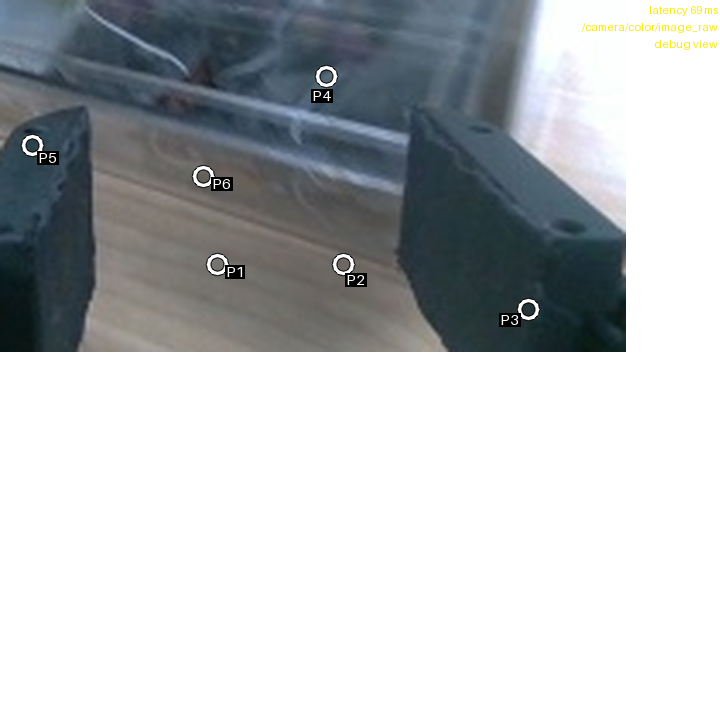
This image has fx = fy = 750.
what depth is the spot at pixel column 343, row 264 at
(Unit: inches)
I'd say 8.9 inches.
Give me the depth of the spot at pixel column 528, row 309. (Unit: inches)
It's 3.1 inches away.
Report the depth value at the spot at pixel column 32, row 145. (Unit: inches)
Estimated at 3.5 inches.
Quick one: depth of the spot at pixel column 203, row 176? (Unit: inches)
Looks like 8.7 inches.
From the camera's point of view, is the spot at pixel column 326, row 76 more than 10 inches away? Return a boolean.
False
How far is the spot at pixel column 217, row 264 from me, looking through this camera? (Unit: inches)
About 8.9 inches.
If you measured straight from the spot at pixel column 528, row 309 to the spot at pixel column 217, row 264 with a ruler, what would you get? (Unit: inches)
roughly 6.1 inches
